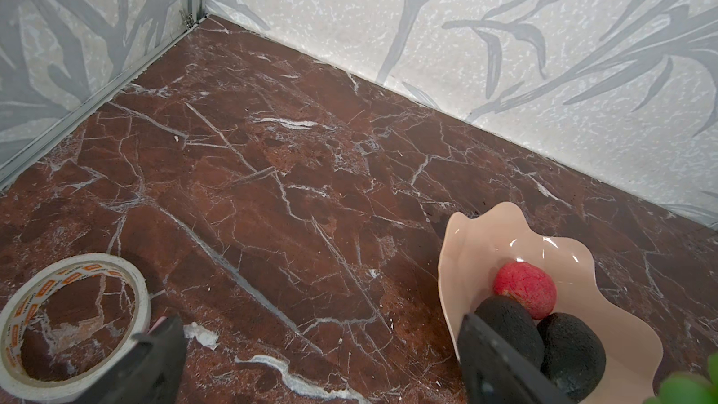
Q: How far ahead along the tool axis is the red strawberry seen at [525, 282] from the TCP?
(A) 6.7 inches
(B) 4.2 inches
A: A
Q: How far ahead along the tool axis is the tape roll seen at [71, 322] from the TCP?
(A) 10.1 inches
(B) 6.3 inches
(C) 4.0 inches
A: C
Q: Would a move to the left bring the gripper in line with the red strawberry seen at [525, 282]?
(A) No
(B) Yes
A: A
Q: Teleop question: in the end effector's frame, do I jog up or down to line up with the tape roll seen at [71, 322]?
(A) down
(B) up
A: A
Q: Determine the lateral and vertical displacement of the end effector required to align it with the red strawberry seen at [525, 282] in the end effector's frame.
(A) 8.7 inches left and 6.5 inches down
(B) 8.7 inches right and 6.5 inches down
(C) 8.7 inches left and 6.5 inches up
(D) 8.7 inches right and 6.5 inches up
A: B
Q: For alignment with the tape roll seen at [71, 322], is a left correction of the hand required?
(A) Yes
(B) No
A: A
